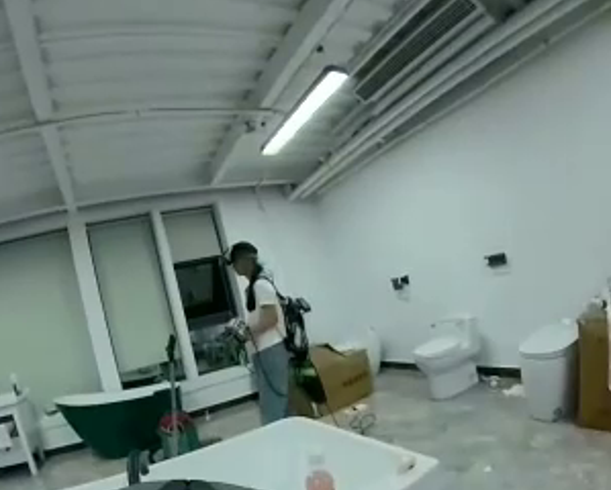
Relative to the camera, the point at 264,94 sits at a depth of 238.0 cm.
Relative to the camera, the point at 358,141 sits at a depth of 320.0 cm.
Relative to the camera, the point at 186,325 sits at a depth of 317.9 cm.
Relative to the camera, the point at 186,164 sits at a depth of 321.8 cm.
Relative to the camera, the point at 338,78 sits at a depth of 222.4 cm.
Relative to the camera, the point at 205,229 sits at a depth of 368.3 cm.
